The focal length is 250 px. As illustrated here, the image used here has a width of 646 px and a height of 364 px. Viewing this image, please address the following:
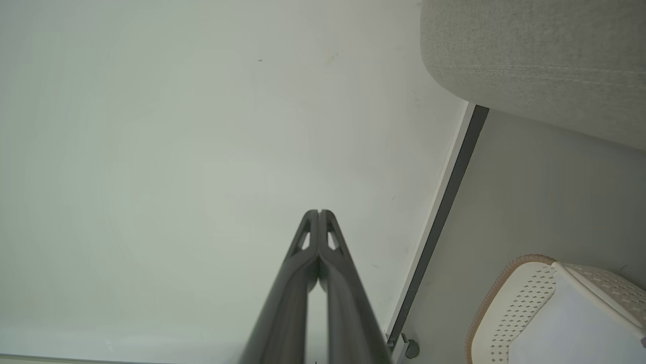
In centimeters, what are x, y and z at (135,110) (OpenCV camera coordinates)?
(-45.6, -22.2, 59.1)

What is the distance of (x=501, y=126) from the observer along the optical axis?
60.3cm

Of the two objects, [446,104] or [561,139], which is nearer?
[561,139]

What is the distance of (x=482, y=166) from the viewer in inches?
26.11

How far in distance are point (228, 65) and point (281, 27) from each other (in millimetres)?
148

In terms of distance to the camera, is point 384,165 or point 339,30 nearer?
point 339,30

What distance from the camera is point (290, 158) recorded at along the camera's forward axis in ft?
2.192

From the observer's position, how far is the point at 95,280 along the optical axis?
0.816 m

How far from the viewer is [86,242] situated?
74.7 cm

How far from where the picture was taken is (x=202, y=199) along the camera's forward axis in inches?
28.02

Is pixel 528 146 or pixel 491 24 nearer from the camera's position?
pixel 491 24

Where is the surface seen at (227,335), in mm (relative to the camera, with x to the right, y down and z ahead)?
(-380, 542, 984)

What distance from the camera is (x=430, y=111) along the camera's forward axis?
63.0 cm

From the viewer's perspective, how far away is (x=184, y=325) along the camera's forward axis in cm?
94.6

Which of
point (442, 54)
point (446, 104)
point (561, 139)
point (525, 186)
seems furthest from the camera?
point (446, 104)

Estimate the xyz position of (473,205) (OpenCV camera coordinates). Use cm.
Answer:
(43.3, 1.1, 69.5)

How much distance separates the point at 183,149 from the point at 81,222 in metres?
0.421

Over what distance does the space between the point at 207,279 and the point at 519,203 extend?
0.935 metres

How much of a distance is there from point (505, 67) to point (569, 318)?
1.394ft

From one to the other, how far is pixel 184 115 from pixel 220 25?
22.3 centimetres

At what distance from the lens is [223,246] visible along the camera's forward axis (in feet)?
2.594

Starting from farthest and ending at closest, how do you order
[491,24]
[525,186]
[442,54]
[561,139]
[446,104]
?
1. [446,104]
2. [525,186]
3. [561,139]
4. [442,54]
5. [491,24]

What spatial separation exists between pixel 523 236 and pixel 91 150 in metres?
1.075
